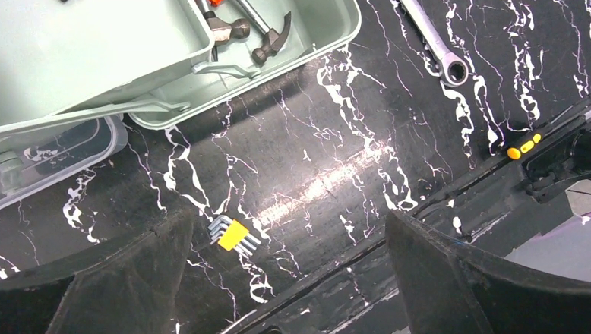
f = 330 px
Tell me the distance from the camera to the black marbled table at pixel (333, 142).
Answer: around 16.0 in
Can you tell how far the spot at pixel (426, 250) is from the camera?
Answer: around 4.1 in
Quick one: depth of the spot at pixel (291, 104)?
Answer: around 15.5 in
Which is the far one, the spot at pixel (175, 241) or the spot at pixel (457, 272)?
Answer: the spot at pixel (175, 241)
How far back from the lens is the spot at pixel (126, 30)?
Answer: around 9.2 in
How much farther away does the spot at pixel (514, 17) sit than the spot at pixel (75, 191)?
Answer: around 4.4 in
